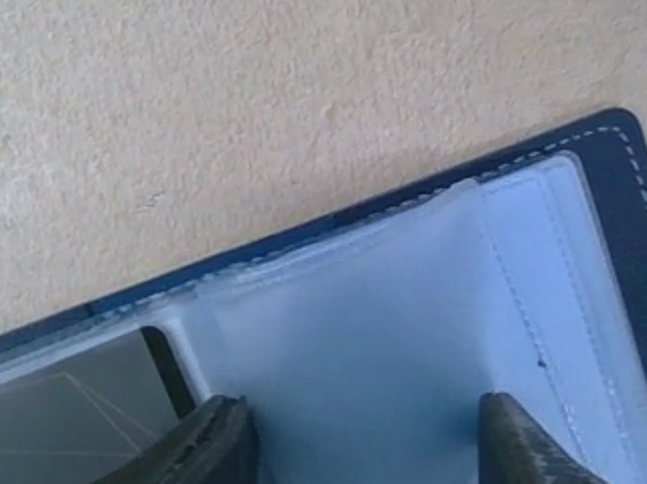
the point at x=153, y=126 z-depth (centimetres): 15
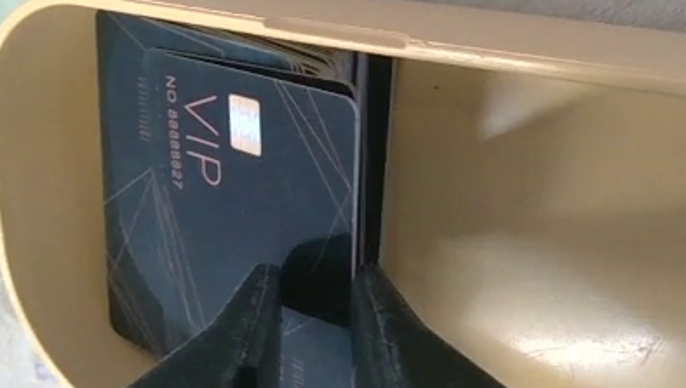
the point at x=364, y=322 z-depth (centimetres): 11
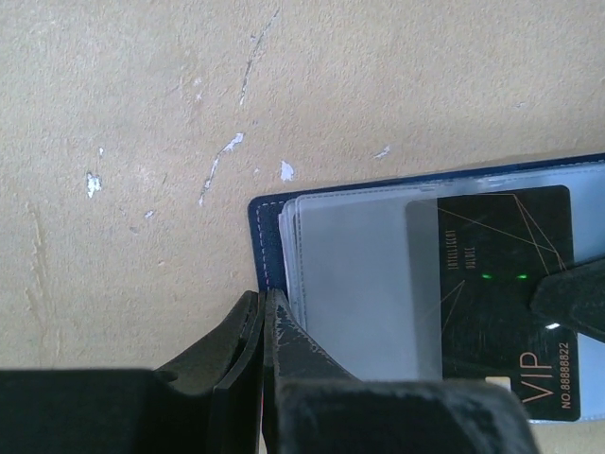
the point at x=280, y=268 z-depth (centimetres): 15
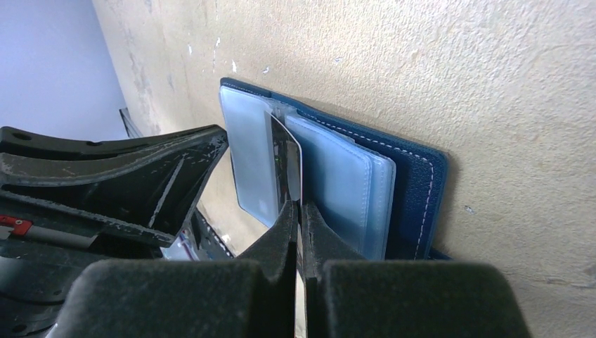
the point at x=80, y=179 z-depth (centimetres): 15
